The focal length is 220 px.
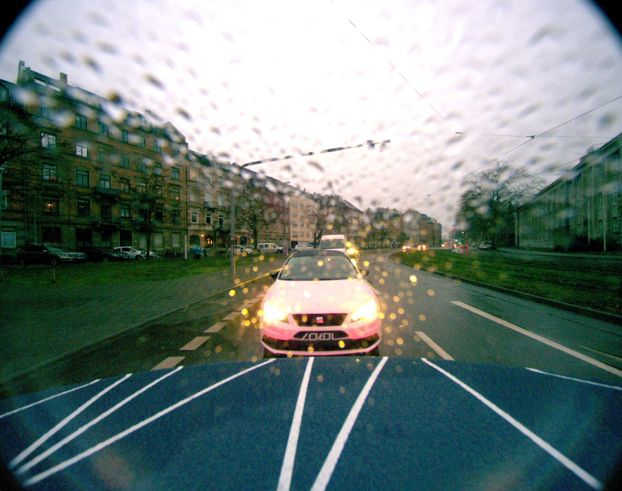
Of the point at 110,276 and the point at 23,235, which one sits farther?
the point at 23,235

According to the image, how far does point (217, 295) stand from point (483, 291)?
9.05 meters

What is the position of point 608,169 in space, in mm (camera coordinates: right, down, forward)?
(34813, -9199, 25649)

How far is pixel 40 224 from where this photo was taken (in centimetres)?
2353

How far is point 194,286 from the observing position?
29.3 feet

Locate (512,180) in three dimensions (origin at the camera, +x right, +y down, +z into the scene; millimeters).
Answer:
(39703, -13408, 43237)

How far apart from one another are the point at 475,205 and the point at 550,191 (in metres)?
17.7

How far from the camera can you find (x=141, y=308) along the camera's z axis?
599 centimetres

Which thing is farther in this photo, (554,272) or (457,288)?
(554,272)

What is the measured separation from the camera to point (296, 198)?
198 ft

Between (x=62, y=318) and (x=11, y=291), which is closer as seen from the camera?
(x=62, y=318)

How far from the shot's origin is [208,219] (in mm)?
45206

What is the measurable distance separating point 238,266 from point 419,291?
43.2ft

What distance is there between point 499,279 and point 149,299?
12.9 metres

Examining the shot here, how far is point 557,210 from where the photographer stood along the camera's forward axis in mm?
41473

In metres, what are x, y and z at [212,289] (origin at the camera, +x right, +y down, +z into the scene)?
(-3.98, 1.64, 8.74)

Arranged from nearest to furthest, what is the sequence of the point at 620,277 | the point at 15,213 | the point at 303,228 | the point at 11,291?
the point at 11,291 < the point at 620,277 < the point at 15,213 < the point at 303,228

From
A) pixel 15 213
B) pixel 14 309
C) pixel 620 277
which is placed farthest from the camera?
pixel 15 213

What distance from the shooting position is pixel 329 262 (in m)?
4.48

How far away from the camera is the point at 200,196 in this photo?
38121 mm

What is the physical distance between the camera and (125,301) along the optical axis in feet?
21.3

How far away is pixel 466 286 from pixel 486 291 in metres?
0.87

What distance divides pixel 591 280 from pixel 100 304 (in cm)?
1689
